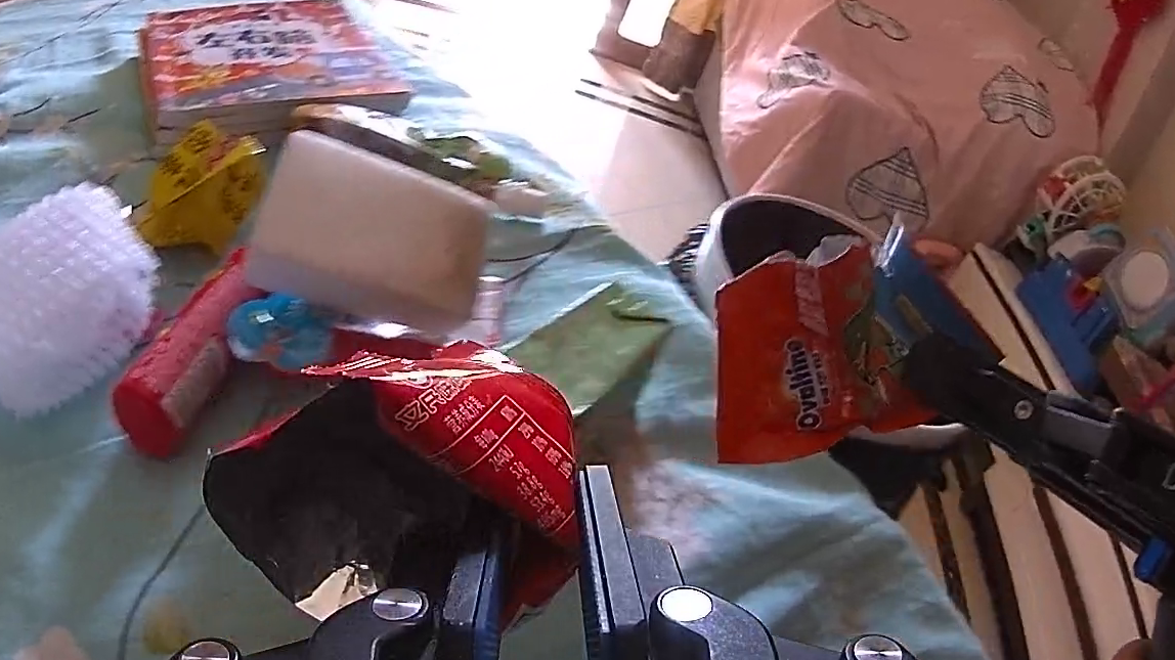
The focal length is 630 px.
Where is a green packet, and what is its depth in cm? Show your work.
Pixel: (598, 350)
Edge pixels: (567, 311), (624, 380)
Span in pixels = sqrt((624 - 567)^2 + (380 - 311)^2) = 89 px
Physical span: about 3.2 cm
Depth = focal length * physical span / span in pixels = 630 * 3.2 / 89 = 22.7 cm
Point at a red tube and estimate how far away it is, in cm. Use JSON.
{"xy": [183, 370], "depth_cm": 18.3}
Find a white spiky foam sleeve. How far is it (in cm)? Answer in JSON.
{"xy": [50, 289], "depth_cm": 16.5}
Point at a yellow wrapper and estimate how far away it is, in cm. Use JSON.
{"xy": [204, 181], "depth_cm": 23.1}
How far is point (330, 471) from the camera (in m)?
0.096
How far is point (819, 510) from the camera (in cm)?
23.2
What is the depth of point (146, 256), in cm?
19.8
